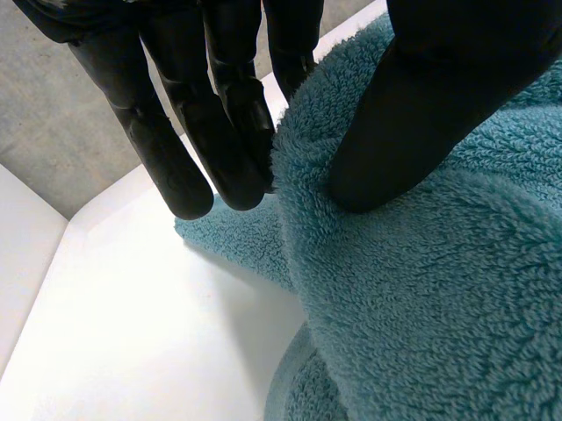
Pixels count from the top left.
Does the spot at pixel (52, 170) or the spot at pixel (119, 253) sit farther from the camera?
the spot at pixel (52, 170)
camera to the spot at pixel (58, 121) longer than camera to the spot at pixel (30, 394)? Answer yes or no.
yes
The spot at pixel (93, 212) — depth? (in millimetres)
roughly 544mm
